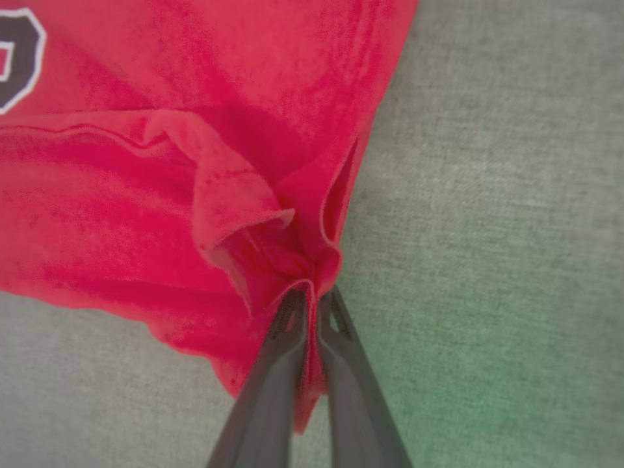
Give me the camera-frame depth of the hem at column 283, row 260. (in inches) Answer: I'd say 3.7 inches.
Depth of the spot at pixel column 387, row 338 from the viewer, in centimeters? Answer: It's 9.6 centimeters away.
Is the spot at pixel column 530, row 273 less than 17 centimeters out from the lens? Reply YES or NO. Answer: YES
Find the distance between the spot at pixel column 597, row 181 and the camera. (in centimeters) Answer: Its depth is about 8.2 centimeters.
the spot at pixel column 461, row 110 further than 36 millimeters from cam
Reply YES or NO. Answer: YES
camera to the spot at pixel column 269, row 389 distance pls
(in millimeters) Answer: 62 millimeters from the camera.
